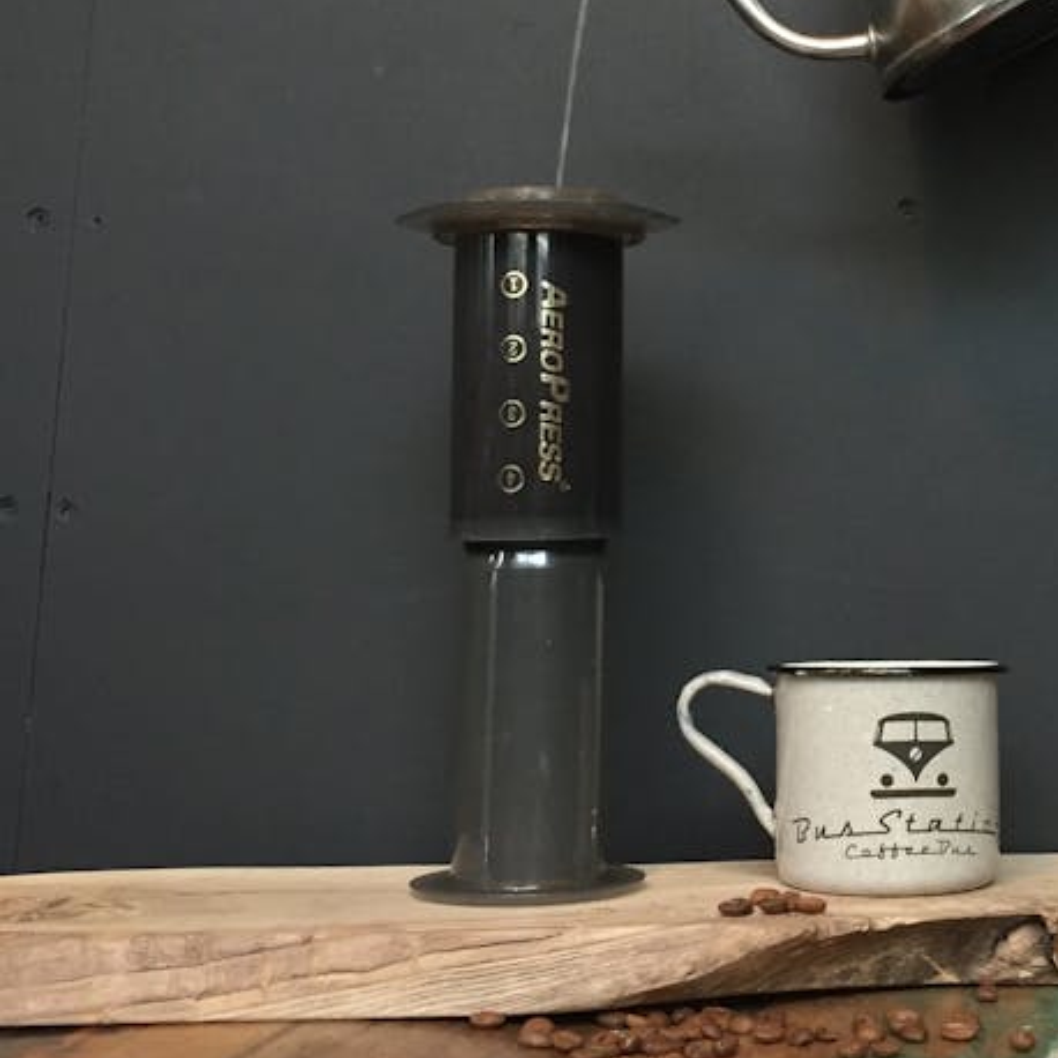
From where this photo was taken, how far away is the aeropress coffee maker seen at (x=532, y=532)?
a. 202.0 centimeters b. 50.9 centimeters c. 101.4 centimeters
c
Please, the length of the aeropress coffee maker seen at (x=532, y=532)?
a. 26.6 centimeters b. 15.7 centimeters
a
